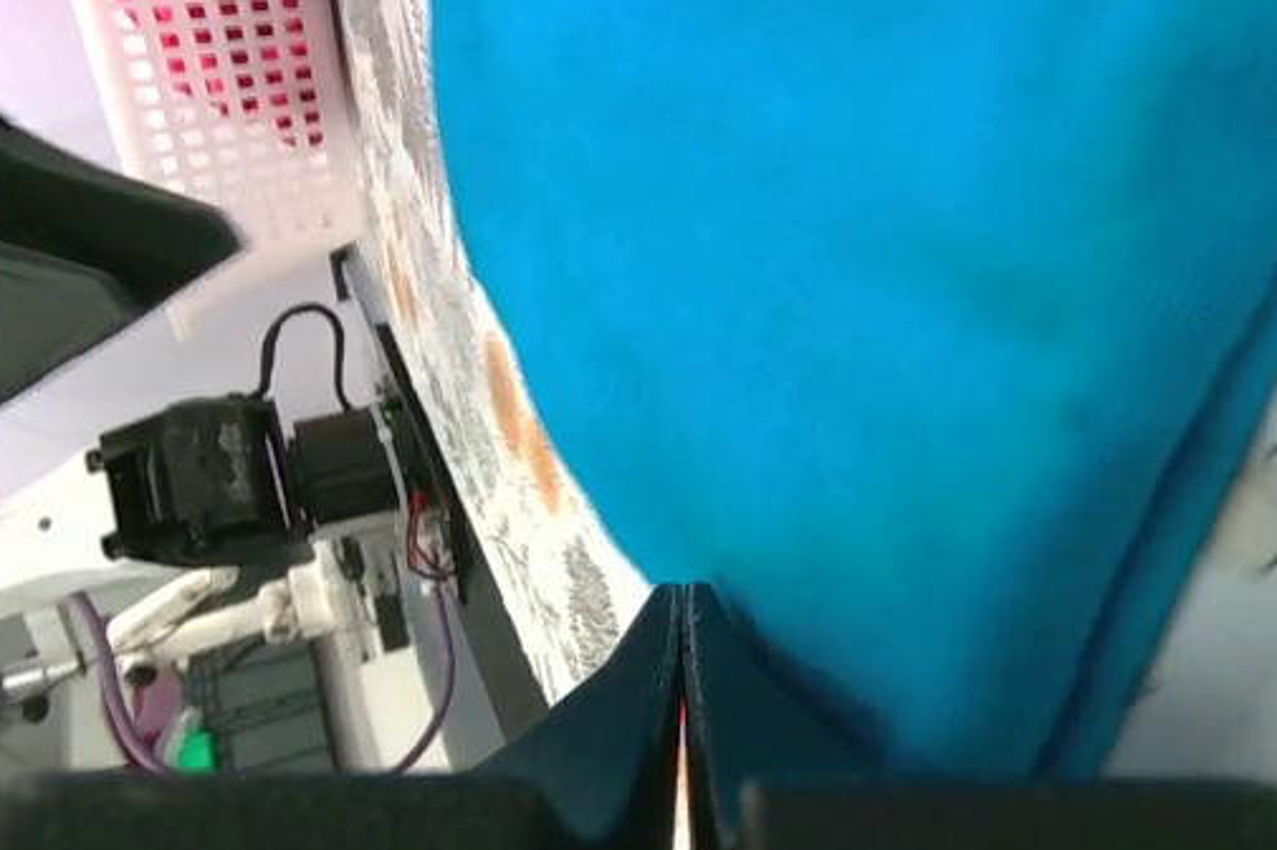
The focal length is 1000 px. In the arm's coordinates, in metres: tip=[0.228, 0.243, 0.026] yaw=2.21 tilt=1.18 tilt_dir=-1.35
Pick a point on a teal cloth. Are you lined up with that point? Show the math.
Teal cloth: pixel (906, 196)
Where the gripper would land if lowered straight down: (682, 602)
Offset right in the image ≈ 0.040 m
Offset up in the image ≈ 0.067 m
Image right, in the arm's axes = (cos(yaw), sin(yaw)) = (cos(2.21), sin(2.21)) = (-0.597, 0.803)
Image up, in the arm's axes = (-sin(yaw), cos(yaw)) = (-0.803, -0.597)
Move = offset right * image right + offset up * image up = 0.040 * (-0.597, 0.803) + 0.067 * (-0.803, -0.597) = (-0.078, -0.008) m
New position = tip + move = (0.228, 0.243) + (-0.078, -0.008) = (0.150, 0.235) m
Distance to move = sqrt((-0.078)^2 + (-0.008)^2) = 0.078 m
Lined up (within 0.02 m)? 0.078 >= 0.02, so no
